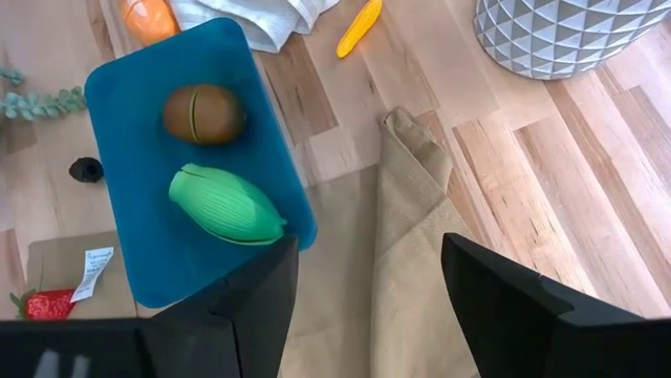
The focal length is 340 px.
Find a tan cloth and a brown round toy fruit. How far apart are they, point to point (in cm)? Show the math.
Tan cloth: at (375, 329), depth ≈ 25.3 cm
Brown round toy fruit: at (203, 114), depth ≈ 25.8 cm
Gap across the image ≈ 20.7 cm
Depth gap = 25.8 − 25.3 = 0.5 cm
Distance = √(gap across the image² + depth gap²) = √(20.7² + 0.5²) = 20.7 cm
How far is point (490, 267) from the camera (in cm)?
7.9
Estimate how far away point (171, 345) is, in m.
0.041
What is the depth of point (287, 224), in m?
0.258
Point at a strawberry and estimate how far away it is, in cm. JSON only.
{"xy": [43, 305], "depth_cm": 26.5}
